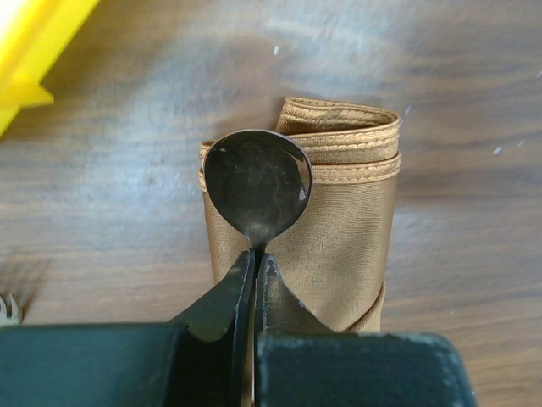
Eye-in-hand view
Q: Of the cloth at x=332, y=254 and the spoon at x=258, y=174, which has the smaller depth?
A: spoon
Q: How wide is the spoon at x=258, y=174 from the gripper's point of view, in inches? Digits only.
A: 1.6
